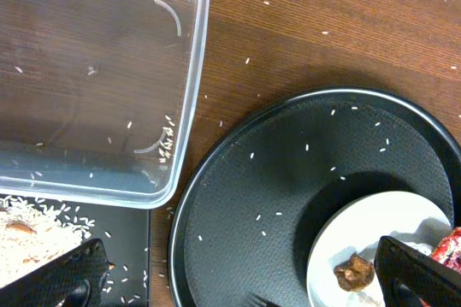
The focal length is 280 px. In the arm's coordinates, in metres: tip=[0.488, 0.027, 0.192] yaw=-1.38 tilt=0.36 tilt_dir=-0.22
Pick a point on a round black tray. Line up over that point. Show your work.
Round black tray: pixel (266, 175)
Where the gripper would land: (213, 164)
Gap right in the picture ≈ 0.056 m
Gap up in the picture ≈ -0.014 m
Picture right, in the arm's axes = (cos(yaw), sin(yaw)) = (cos(-1.38), sin(-1.38)) = (0.190, -0.982)
Picture up, in the arm's axes = (-sin(yaw), cos(yaw)) = (0.982, 0.190)
Move = gap right * picture right + gap up * picture up = 0.056 * (0.190, -0.982) + (-0.014) * (0.982, 0.190) = (-0.003, -0.058) m
Goal = tip + move = (0.488, 0.027) + (-0.003, -0.058) = (0.485, -0.031) m
Length of the move = sqrt((-0.003)^2 + (-0.058)^2) = 0.058 m
Already lined up (within 0.02 m)? 0.058 >= 0.02, so no
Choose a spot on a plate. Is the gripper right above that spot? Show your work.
Plate: pixel (376, 216)
Where the gripper would land: (213, 164)
Gap right in the picture ≈ 0.190 m
Gap up in the picture ≈ -0.065 m
Picture right, in the arm's axes = (cos(yaw), sin(yaw)) = (cos(-1.38), sin(-1.38)) = (0.190, -0.982)
Picture up, in the arm's axes = (-sin(yaw), cos(yaw)) = (0.982, 0.190)
Move = gap right * picture right + gap up * picture up = 0.190 * (0.190, -0.982) + (-0.065) * (0.982, 0.190) = (-0.028, -0.199) m
Goal = tip + move = (0.488, 0.027) + (-0.028, -0.199) = (0.460, -0.172) m
Length of the move = sqrt((-0.028)^2 + (-0.199)^2) = 0.201 m
Lined up (within 0.02 m)? 0.201 >= 0.02, so no
